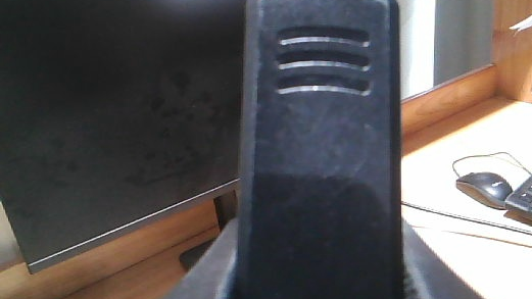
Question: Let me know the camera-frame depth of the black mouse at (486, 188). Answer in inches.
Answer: 33.1 inches

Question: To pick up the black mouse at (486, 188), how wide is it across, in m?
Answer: 0.056 meters

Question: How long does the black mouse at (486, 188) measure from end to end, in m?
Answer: 0.086 meters

